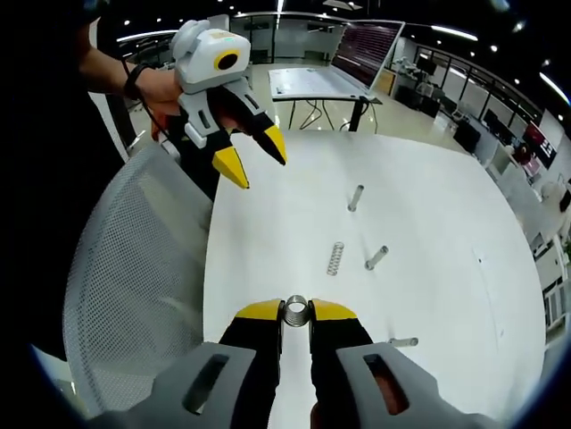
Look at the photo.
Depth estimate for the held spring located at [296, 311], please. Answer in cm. 11.3
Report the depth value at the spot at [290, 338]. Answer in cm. 21.2
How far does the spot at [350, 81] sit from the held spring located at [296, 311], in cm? 59.2
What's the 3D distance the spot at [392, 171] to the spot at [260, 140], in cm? 37.1
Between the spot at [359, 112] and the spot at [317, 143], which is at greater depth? spot at [359, 112]
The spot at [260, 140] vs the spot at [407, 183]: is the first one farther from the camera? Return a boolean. false
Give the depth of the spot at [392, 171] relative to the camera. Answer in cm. 43.1
